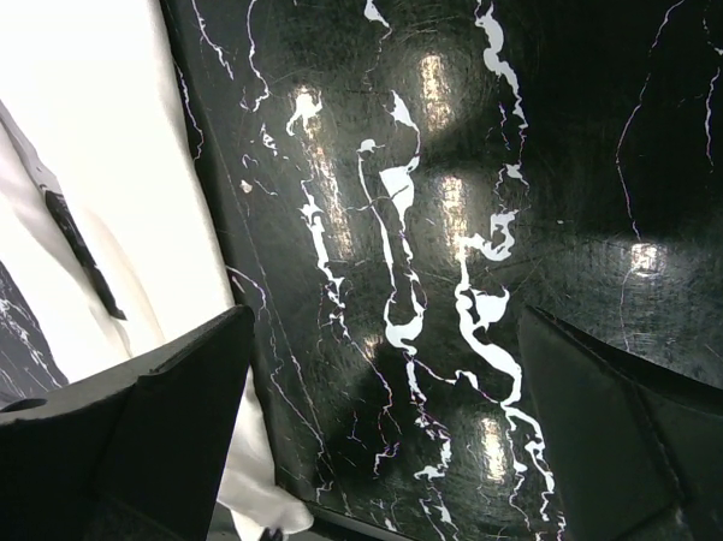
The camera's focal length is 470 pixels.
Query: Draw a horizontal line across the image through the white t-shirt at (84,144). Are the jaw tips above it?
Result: no
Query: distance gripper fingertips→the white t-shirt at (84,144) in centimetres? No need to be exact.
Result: 20
